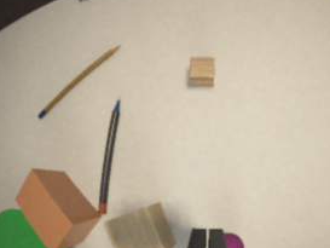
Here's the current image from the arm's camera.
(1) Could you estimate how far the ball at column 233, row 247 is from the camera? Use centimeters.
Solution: Depth: 14.2 centimeters.
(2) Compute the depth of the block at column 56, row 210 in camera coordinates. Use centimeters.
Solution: It's about 15.6 centimeters away.
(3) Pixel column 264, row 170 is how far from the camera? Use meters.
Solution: Maybe 0.176 meters.
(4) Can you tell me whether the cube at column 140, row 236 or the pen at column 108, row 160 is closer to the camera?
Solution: The cube sits closer.
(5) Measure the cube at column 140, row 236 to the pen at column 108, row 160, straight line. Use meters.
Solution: Straight line: 0.082 meters.
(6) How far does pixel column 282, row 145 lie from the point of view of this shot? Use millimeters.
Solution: Looks like 178 millimeters.
